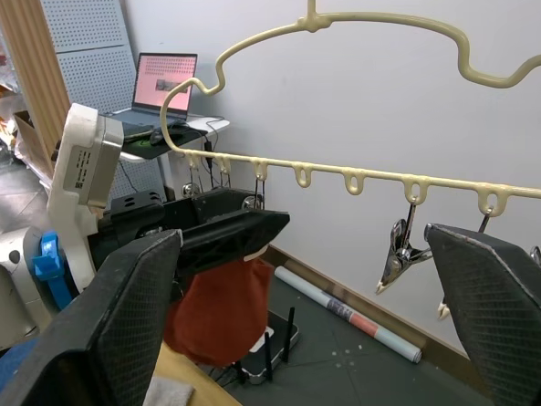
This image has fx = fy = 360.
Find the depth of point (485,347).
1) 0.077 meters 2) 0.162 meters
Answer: 1
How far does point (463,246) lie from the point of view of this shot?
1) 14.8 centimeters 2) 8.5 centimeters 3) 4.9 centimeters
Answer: 2
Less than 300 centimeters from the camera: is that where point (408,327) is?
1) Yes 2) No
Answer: 1
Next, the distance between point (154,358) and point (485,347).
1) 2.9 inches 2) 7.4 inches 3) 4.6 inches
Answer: 1
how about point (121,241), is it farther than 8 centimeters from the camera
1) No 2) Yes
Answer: 2
